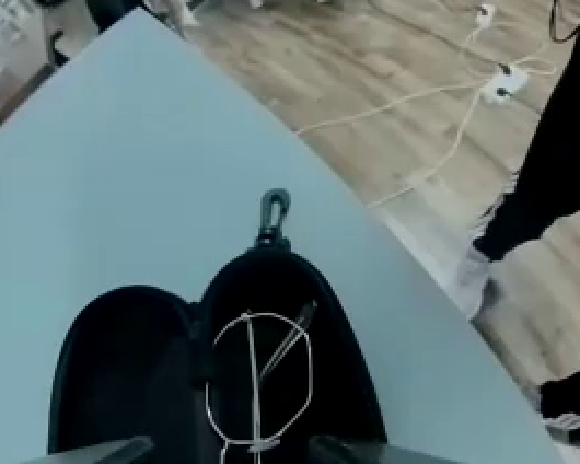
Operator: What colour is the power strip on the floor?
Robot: White
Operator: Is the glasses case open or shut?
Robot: The glasses case is open.
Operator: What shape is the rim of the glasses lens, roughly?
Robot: Octagonal
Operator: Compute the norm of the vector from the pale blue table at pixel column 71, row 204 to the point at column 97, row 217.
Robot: Approximately 5.3 centimeters
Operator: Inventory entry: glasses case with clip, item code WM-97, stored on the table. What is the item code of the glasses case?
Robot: The item code of the glasses case is WM-97.
